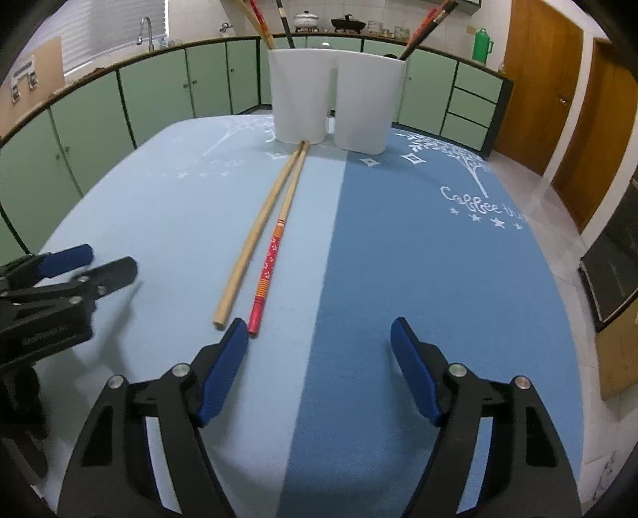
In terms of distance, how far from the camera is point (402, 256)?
166 millimetres

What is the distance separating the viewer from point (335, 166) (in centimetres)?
23.9

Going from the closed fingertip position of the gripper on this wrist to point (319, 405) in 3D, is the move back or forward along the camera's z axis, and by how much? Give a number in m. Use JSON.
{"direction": "back", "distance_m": 0.027}

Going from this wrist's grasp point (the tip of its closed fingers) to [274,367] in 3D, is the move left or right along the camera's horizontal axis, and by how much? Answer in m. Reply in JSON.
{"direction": "left", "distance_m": 0.024}

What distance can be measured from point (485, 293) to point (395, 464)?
0.130 meters

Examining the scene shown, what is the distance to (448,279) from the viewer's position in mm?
154

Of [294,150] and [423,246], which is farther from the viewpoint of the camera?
[294,150]

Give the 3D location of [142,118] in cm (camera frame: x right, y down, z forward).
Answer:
(-101.4, -81.4, 94.0)

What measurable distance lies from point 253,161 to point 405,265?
0.624ft

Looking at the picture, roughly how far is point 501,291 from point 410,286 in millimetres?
81

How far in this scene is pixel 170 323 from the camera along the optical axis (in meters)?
0.123

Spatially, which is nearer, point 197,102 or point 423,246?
point 423,246

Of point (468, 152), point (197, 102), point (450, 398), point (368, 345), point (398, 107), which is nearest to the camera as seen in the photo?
point (450, 398)

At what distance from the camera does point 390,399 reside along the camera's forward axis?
0.343 feet

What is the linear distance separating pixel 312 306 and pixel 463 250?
0.130m

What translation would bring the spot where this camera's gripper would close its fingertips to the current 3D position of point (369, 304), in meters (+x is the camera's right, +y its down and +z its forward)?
(0.028, -0.011, 0.011)

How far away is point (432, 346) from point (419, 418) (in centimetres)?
4.6

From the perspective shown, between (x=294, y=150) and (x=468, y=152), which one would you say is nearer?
(x=294, y=150)

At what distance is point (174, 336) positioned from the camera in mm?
118

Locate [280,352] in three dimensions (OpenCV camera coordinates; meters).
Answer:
(-0.021, 0.048, 0.119)

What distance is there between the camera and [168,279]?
0.468 ft

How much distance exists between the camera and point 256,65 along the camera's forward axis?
161.6 centimetres

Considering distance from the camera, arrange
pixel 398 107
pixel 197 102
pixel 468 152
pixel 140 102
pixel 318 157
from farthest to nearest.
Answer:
pixel 398 107
pixel 197 102
pixel 140 102
pixel 468 152
pixel 318 157

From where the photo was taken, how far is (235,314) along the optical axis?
0.432 ft

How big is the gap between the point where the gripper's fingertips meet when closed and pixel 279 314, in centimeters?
2.5

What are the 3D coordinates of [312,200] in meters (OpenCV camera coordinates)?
(-0.006, -0.051, 0.200)

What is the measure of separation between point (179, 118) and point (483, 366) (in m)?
1.760
